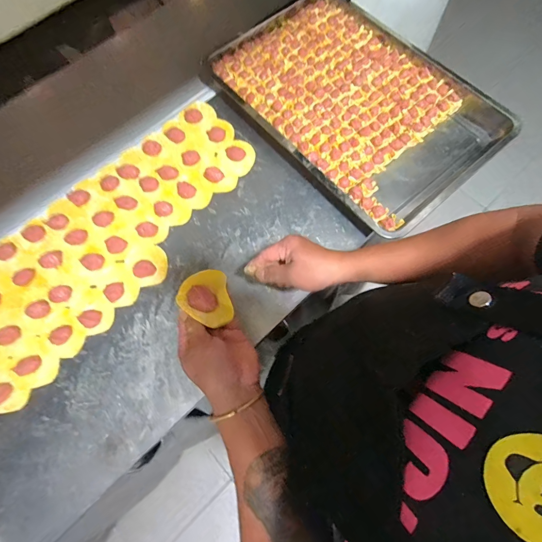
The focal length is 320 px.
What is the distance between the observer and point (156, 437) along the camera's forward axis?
0.529 metres

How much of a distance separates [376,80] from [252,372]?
656 millimetres

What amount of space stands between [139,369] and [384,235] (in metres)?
0.480

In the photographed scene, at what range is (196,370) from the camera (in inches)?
14.99

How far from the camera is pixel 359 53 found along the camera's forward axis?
0.705 m

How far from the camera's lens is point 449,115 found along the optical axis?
654mm

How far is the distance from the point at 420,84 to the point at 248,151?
39.5 cm

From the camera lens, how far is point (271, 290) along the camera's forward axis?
589 millimetres

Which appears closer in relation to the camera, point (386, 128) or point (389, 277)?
point (389, 277)

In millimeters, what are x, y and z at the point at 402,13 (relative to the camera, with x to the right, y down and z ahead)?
(471, -920, 1112)

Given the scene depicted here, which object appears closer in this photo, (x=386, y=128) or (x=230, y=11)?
(x=386, y=128)

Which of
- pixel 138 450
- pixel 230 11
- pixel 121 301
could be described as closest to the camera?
pixel 138 450

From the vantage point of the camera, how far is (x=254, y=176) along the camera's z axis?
66.5 cm

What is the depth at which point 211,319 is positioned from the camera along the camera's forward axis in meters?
0.413

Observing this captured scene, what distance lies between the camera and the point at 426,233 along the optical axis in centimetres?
42.4

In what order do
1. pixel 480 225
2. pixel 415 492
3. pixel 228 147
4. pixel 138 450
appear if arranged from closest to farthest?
pixel 415 492 < pixel 480 225 < pixel 138 450 < pixel 228 147

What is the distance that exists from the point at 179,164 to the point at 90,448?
0.532 m

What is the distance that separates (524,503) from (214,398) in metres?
0.285

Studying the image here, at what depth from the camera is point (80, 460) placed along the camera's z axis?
0.521 m

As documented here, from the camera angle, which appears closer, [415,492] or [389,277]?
[415,492]

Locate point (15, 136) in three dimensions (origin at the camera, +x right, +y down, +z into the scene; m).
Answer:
(-0.553, -0.293, 0.703)

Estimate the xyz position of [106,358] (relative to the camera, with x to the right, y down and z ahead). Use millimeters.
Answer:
(-281, 149, 569)

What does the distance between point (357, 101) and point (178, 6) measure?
1.671 ft
